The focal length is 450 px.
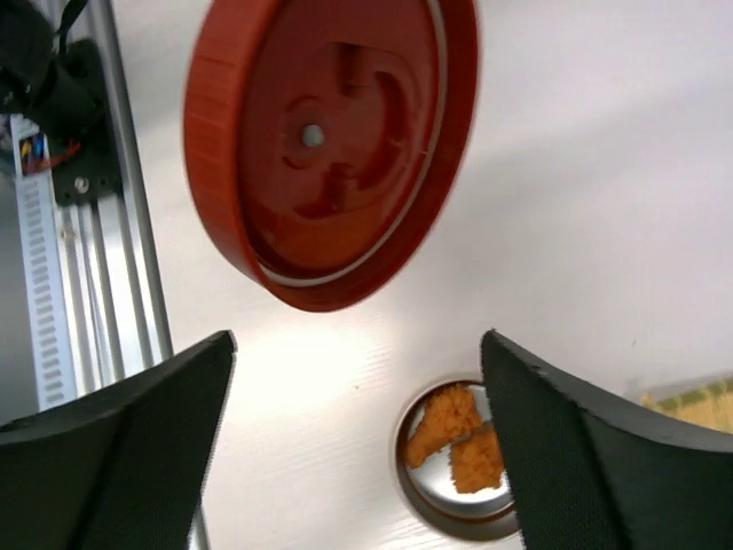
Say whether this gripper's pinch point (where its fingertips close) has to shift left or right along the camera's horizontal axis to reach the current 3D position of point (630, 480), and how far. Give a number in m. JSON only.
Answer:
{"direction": "right", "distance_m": 0.044}

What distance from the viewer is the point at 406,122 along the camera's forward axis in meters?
0.161

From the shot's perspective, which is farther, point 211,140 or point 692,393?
point 692,393

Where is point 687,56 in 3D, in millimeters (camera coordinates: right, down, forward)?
(292, -202, 403)

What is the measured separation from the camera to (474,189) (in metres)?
0.405

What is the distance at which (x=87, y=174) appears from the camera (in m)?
0.459

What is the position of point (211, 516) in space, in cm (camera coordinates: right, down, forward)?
(-13.1, 20.0, 37.5)

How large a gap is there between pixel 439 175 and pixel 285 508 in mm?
310

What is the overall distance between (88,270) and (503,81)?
44.6 centimetres

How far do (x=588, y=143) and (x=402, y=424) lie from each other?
294 millimetres

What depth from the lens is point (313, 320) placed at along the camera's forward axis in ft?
1.313

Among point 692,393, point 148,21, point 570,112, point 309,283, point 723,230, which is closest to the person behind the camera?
point 309,283

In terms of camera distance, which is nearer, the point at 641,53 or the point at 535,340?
the point at 535,340

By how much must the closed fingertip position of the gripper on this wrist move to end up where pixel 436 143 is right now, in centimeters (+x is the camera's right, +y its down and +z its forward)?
(3.2, -7.4, 3.1)

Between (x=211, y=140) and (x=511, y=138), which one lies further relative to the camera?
(x=511, y=138)

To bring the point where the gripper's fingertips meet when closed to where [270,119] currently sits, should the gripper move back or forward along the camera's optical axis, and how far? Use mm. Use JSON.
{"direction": "back", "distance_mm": 25}

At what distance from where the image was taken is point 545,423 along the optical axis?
3.86 inches

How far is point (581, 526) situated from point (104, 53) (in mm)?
614

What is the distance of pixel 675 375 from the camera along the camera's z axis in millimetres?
346

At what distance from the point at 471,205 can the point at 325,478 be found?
0.265 m

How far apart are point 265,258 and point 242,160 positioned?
0.101ft

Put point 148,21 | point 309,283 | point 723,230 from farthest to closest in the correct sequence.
point 148,21
point 723,230
point 309,283

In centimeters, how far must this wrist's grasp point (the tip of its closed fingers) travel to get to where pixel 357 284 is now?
2.8

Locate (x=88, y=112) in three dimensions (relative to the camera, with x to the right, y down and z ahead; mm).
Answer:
(-287, -171, 458)

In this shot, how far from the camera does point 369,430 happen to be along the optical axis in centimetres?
37.2

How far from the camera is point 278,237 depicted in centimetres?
14.2

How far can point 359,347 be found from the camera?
1.275ft
